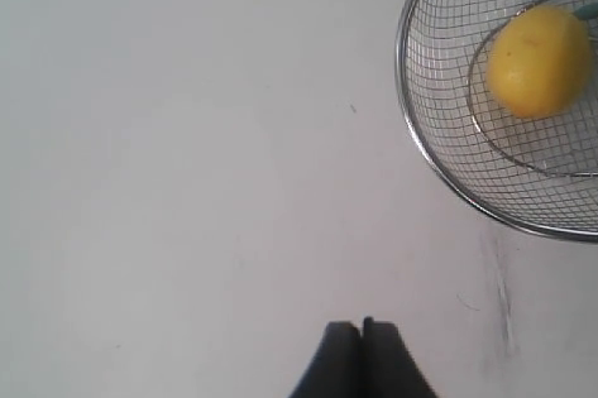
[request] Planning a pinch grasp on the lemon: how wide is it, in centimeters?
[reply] 5.6 centimeters
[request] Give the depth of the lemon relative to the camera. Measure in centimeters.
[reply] 33.7 centimeters
